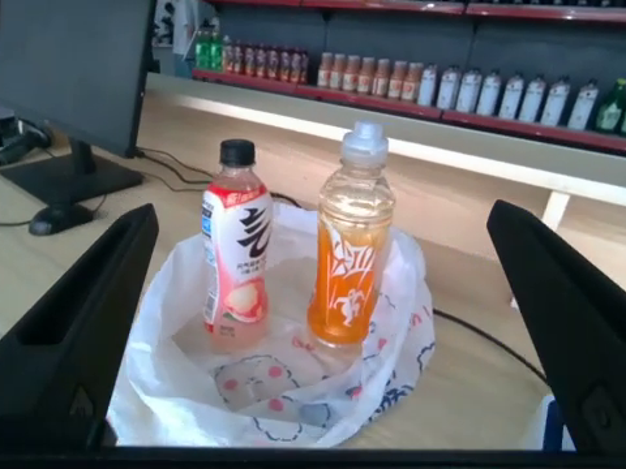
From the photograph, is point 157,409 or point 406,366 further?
point 406,366

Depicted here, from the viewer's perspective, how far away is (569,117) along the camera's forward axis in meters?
1.839

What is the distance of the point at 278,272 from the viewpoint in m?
0.538

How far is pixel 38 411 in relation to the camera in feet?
0.202

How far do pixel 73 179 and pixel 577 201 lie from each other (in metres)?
0.814

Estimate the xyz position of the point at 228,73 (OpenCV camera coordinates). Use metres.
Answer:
(-0.464, -0.887, 2.337)

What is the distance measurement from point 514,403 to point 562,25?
1911mm

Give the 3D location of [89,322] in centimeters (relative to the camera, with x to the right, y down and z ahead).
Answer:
(-4.1, 1.6, 7.7)

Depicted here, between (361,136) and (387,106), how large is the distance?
179.0 centimetres

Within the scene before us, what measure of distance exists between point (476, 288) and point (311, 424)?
33.0 centimetres

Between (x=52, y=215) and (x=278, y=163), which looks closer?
(x=52, y=215)

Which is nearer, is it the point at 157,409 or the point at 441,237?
the point at 157,409

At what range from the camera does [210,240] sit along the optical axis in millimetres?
376

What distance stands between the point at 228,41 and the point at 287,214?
214.2 centimetres

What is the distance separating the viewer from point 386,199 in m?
0.374

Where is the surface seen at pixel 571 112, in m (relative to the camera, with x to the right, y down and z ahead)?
(1.090, -0.515, 1.845)

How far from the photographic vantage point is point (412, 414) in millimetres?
386

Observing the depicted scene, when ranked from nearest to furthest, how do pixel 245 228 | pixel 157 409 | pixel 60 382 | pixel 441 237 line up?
pixel 60 382 < pixel 157 409 < pixel 245 228 < pixel 441 237

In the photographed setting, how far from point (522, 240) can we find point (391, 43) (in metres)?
2.277

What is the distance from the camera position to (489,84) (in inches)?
73.49

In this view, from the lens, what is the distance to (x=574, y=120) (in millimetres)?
1784

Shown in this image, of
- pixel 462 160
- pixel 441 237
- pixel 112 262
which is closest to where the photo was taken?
pixel 112 262

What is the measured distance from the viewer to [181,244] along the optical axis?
1.476 ft
